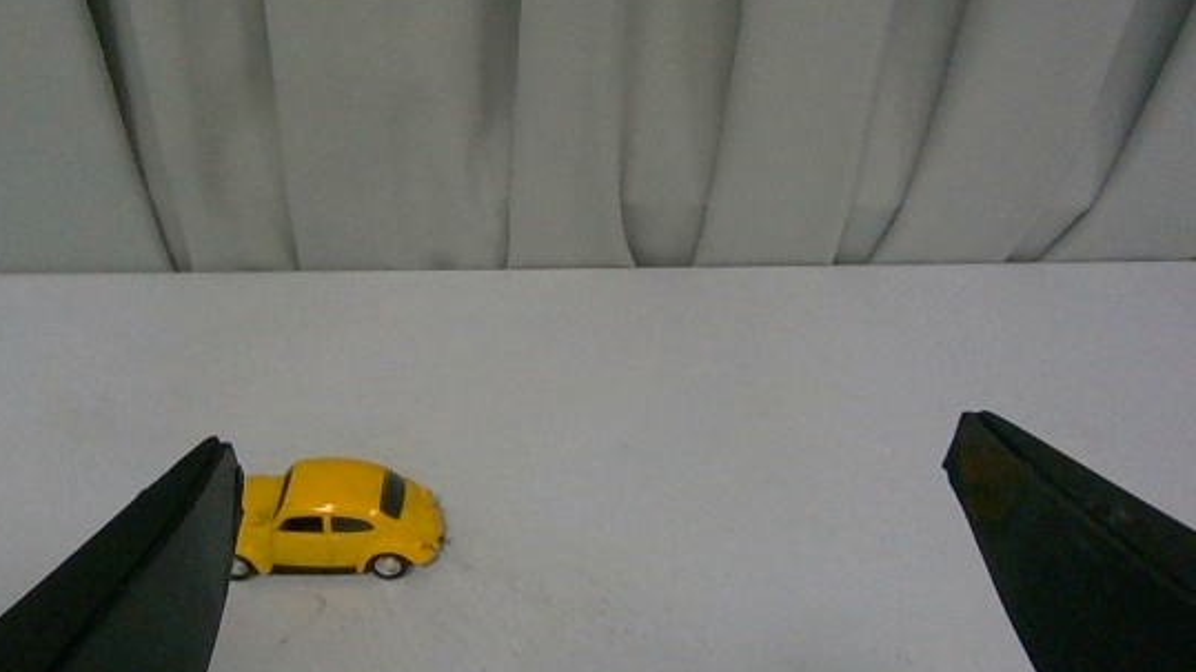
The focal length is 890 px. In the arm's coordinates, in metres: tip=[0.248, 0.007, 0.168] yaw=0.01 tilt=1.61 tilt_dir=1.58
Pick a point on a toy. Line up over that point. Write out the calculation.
Toy: at (340, 513)
Where the gripper would land: below the image
Gap right in the image ≈ -0.071 m
Gap up in the image ≈ 0.183 m
Image right, in the arm's axes = (cos(yaw), sin(yaw)) = (cos(0.01), sin(0.01)) = (1.000, 0.010)
Image up, in the arm's axes = (-sin(yaw), cos(yaw)) = (-0.010, 1.000)
Move = gap right × image right + gap up × image up = -0.071 × (1.000, 0.010) + 0.183 × (-0.010, 1.000) = (-0.073, 0.182) m
Goal = tip + move = (0.248, 0.007) + (-0.073, 0.182) = (0.175, 0.189) m
Distance to move = √((-0.073)² + 0.182²) = 0.196 m
Lined up before moving (within 0.02 m)? 0.196 ≥ 0.02, so no
